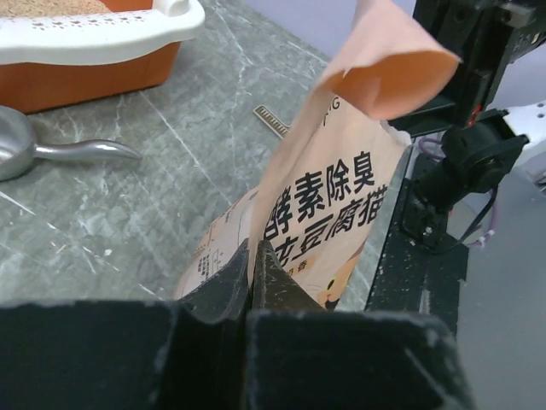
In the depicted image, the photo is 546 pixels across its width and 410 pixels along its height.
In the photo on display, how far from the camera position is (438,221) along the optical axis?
19.49 inches

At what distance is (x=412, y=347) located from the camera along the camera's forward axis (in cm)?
3.2

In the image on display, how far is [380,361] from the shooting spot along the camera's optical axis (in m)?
0.031

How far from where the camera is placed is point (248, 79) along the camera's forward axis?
1.794ft

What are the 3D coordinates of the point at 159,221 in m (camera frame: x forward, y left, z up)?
(0.348, 0.117, -0.015)

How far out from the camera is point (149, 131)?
0.412m

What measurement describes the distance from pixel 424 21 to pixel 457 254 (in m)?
0.349

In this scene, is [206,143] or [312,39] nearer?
[206,143]

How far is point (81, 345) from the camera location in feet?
0.104

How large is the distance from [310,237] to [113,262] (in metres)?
0.216

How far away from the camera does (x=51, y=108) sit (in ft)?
1.228

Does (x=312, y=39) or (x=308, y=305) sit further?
(x=312, y=39)

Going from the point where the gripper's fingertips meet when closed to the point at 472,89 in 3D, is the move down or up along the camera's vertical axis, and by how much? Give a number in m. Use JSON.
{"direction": "up", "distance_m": 0.106}

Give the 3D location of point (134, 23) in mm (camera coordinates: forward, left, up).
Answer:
(341, 142, 189)

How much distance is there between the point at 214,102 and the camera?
486 mm

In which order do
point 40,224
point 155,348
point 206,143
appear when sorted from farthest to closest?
point 206,143, point 40,224, point 155,348

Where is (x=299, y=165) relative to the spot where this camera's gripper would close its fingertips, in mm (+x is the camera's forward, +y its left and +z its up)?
(10, -19, 38)

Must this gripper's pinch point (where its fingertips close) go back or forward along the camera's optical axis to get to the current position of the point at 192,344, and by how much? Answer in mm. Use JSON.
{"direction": "back", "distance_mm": 106}

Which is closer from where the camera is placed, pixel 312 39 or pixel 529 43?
pixel 529 43

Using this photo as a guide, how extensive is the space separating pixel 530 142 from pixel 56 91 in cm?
54.5

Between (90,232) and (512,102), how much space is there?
75.4cm

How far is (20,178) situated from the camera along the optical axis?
0.322m

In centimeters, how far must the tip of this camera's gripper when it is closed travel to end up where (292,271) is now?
3.7

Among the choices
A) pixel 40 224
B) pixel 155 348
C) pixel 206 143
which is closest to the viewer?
pixel 155 348

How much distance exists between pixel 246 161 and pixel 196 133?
0.074 metres

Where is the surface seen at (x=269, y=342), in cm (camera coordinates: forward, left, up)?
(3.2, 0.0, -1.3)

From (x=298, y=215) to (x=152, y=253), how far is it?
212 millimetres
